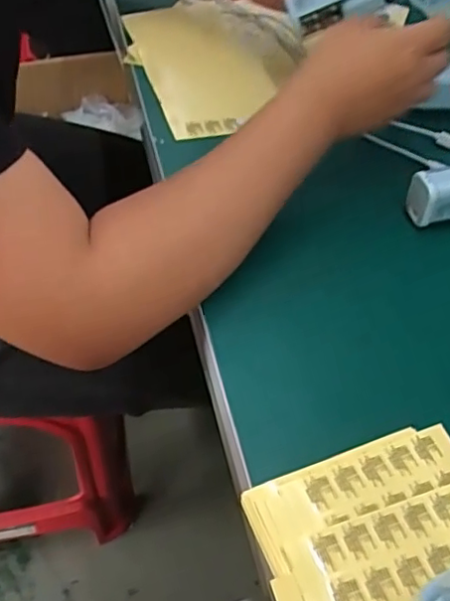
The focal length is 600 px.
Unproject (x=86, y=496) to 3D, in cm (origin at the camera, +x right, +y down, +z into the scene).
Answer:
(-20.6, 29.2, 89.4)

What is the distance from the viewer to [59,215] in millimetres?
335

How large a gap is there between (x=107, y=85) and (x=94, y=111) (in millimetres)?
61

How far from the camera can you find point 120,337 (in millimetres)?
367

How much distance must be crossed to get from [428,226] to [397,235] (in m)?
0.023

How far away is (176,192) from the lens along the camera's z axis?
0.370m

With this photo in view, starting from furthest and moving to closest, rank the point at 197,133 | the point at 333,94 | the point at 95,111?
the point at 95,111, the point at 197,133, the point at 333,94

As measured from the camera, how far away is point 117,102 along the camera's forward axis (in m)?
1.229

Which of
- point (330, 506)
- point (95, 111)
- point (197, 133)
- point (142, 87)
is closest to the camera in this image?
point (330, 506)

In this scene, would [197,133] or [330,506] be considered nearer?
[330,506]

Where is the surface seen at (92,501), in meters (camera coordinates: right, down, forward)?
(-0.199, 0.302, 0.902)

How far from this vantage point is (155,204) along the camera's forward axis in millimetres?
364

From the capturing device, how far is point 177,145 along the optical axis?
0.508 m

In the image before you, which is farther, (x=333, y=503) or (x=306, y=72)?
(x=306, y=72)

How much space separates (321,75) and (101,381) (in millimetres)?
339

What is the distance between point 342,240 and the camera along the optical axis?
46.7cm

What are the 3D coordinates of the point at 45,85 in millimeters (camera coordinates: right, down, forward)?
(-345, -412, 1139)

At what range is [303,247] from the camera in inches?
18.36

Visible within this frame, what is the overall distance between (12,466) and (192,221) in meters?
0.784

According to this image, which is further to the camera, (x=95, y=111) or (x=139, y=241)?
(x=95, y=111)

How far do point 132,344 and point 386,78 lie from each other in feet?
0.819

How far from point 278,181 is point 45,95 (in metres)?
0.906

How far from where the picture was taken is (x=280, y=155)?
1.268 feet
